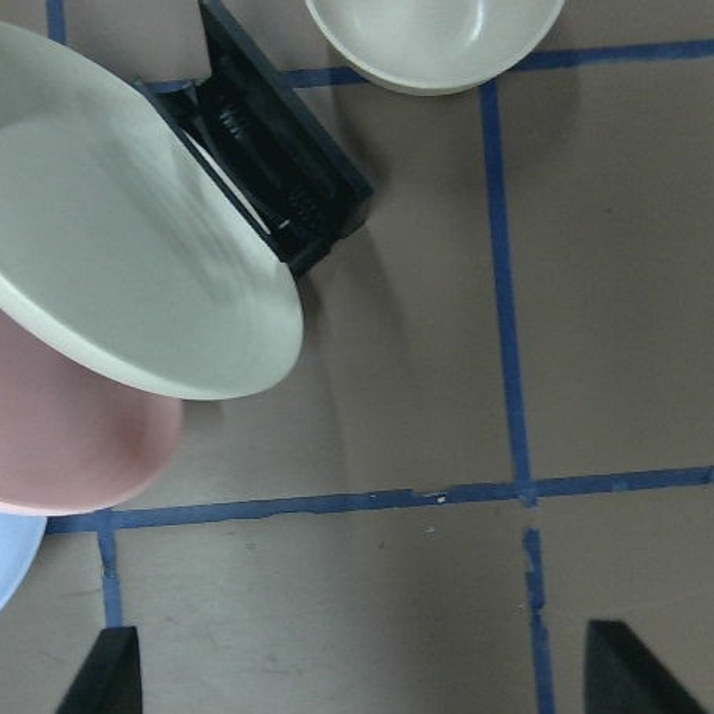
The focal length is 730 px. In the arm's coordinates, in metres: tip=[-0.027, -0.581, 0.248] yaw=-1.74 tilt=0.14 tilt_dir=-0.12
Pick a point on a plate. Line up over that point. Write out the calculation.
Plate: at (63, 195)
Where the gripper would land: (330, 494)
Gap right in the image: about -0.116 m
Gap up in the image: about 0.146 m
Image right, in the arm's axes = (cos(yaw), sin(yaw)) = (cos(-1.74), sin(-1.74)) = (-0.168, -0.986)
Image up, in the arm's axes = (-sin(yaw), cos(yaw)) = (0.986, -0.168)
Move = gap right * image right + gap up * image up = -0.116 * (-0.168, -0.986) + 0.146 * (0.986, -0.168) = (0.163, 0.090) m
Target = tip + move = (-0.027, -0.581) + (0.163, 0.090) = (0.136, -0.491) m
Distance to move = sqrt(0.163^2 + 0.090^2) = 0.186 m
Lined up to begin with (within 0.02 m)? 0.186 >= 0.02, so no
